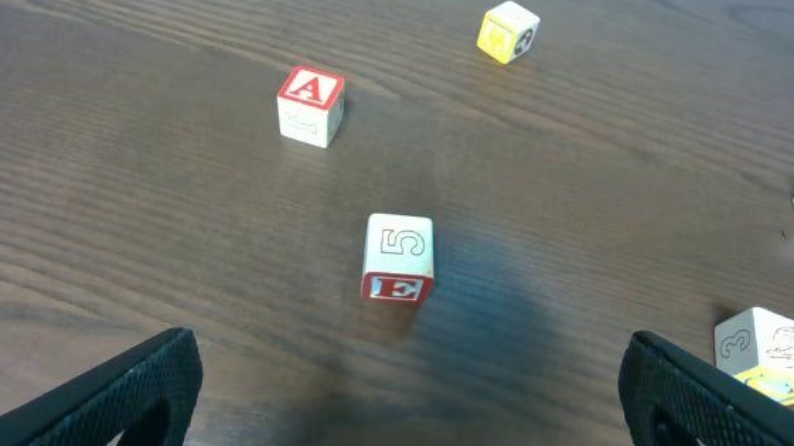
To bring the cube at pixel 310,96 to the block at pixel 766,346, is the motion to the right or to the left in the image?
right
Across the image, toward the cube at pixel 310,96, which way does the drawing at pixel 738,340 need to go? Left or right?
left
Should the cube at pixel 310,96 go down or up in the frame in order to reach the block at pixel 766,346?
down
The drawing won't move. To reach it, does the cube at pixel 310,96 go up or down in the image?
down
